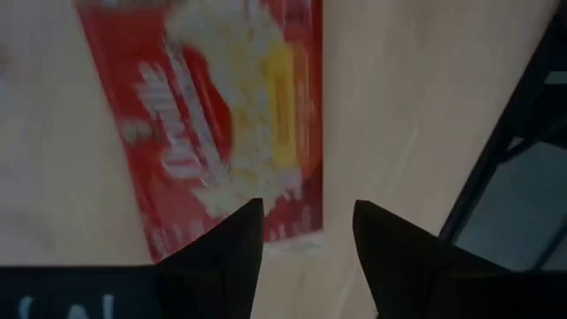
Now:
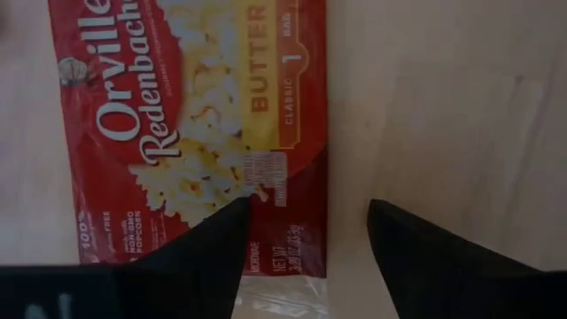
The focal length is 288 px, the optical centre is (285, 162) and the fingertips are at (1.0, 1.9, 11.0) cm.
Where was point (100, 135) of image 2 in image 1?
[165, 172]
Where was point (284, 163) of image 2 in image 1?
[300, 173]
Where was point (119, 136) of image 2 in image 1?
[182, 175]
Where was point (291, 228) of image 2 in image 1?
[304, 209]
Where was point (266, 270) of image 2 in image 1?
[288, 235]
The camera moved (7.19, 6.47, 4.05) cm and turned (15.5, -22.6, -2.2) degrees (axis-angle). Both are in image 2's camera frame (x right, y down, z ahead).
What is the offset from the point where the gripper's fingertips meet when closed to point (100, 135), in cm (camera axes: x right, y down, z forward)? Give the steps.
In image 1: (165, 172)
Lens distortion: small
With the camera's turn undone = (165, 172) rotated by (-15.5, 22.6, 2.2) degrees = (281, 247)
Parallax in x = 281 - 100 = 181 px
Pixels from centre = 281 - 285 = -4 px
Depth = (focal length · move right - pixels from centre · move ahead) / parallax = (288 · 7.19 - (-4) · 4.05) / 181 = (2070.72 - (-16.2)) / 181 = 2086.92 / 181 = 11.5 cm
Right of the camera = (x - centre x) · depth / focal length = (100 - 285) · 11.5 / 288 = -7.4 cm
Down from the camera = (y - centre y) · depth / focal length = (135 - 162) · 11.5 / 288 = -1.1 cm
Offset = (right, down, depth) - fingertips = (-7.4, -1.1, 11.5) - (1.0, 1.9, 11.0) = (-8.4, -3.0, 0.5) cm
Between the fingers? no
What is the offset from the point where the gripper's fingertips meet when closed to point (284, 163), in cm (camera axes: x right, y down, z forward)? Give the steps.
In image 1: (300, 173)
Lens distortion: small
With the camera's turn undone = (300, 173) rotated by (-15.5, 22.6, 2.2) degrees = (426, 264)
Parallax in x = 426 - 284 = 142 px
Pixels from centre = 426 - 285 = 141 px
Depth = (focal length · move right - pixels from centre · move ahead) / parallax = (288 · 7.19 - 141 · 4.05) / 142 = (2070.72 - 571.05) / 142 = 1499.67 / 142 = 10.6 cm
Right of the camera = (x - centre x) · depth / focal length = (284 - 285) · 10.6 / 288 = 0.0 cm
Down from the camera = (y - centre y) · depth / focal length = (163 - 162) · 10.6 / 288 = 0.0 cm
Offset = (right, down, depth) - fingertips = (0.0, 0.0, 10.6) - (1.0, 1.9, 11.0) = (-1.0, -1.9, -0.4) cm
Between the fingers? no
